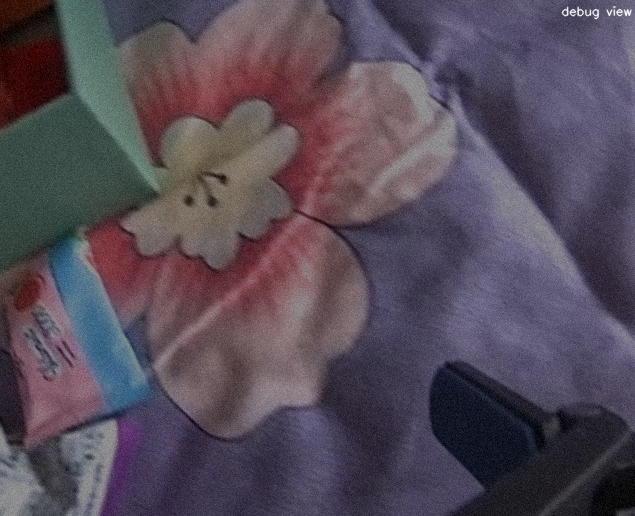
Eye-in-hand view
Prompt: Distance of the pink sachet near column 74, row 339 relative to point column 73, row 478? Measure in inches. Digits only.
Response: 1.7

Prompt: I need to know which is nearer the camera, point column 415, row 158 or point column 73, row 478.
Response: point column 73, row 478

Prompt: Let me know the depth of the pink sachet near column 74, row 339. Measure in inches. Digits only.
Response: 7.8

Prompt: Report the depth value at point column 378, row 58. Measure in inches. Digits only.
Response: 9.3

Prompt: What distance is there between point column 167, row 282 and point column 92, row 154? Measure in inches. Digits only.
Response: 1.8

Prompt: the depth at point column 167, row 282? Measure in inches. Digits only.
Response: 8.5

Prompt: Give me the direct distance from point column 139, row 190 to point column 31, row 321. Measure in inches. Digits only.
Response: 2.2

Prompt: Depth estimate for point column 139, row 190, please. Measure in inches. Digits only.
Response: 8.9

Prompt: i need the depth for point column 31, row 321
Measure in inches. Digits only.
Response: 8.0

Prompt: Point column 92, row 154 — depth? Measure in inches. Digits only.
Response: 8.1

